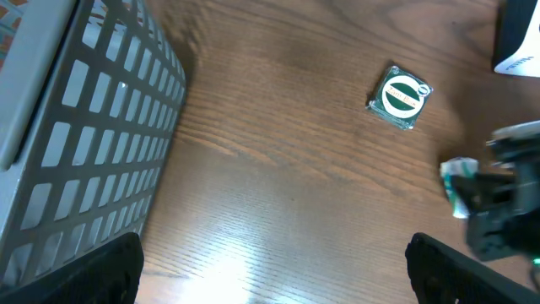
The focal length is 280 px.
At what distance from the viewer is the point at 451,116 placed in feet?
1.245

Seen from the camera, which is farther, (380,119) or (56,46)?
(380,119)

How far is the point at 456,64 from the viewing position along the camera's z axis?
0.382m

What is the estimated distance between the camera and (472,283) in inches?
2.50

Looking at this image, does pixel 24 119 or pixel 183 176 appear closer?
pixel 24 119

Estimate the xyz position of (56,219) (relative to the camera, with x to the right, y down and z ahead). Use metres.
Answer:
(-0.137, 0.043, 0.172)

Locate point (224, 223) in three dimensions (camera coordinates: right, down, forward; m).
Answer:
(-0.066, 0.098, 0.380)

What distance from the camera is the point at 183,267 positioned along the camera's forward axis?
1.242ft

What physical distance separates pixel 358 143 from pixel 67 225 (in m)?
0.330

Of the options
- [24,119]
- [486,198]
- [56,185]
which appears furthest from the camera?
[486,198]

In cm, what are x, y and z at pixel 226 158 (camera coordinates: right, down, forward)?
(-6.4, 0.8, 38.3)

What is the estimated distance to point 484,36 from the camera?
0.383 meters

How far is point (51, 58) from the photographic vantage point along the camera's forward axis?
133 mm

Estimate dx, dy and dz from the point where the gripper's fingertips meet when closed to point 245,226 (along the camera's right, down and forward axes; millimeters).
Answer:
(-36, 69, 284)

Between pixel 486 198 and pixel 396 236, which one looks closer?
pixel 486 198

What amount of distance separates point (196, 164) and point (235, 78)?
0.134m

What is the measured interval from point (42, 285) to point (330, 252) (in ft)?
1.167

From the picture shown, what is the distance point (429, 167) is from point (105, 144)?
38.5 cm

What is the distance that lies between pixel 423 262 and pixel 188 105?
0.361m

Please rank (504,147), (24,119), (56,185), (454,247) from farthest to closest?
1. (454,247)
2. (504,147)
3. (56,185)
4. (24,119)

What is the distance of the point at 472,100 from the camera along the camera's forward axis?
380mm

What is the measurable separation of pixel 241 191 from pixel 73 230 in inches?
8.33

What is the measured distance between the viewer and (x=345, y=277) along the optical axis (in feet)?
1.227

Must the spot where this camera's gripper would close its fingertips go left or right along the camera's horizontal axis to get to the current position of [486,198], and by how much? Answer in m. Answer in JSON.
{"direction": "right", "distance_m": 0.213}

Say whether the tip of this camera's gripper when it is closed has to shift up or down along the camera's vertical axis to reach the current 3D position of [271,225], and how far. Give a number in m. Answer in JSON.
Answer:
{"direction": "down", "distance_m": 0.067}

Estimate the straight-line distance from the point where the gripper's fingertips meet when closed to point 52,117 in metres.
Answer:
0.136

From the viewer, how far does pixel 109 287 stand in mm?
83
